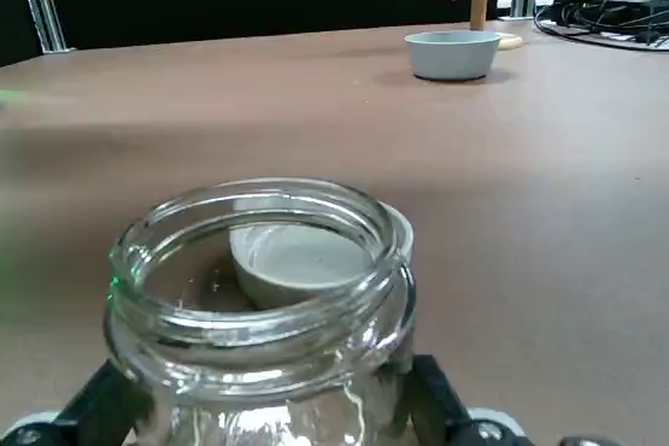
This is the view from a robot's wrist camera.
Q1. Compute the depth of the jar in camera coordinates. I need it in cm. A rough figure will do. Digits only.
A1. 11

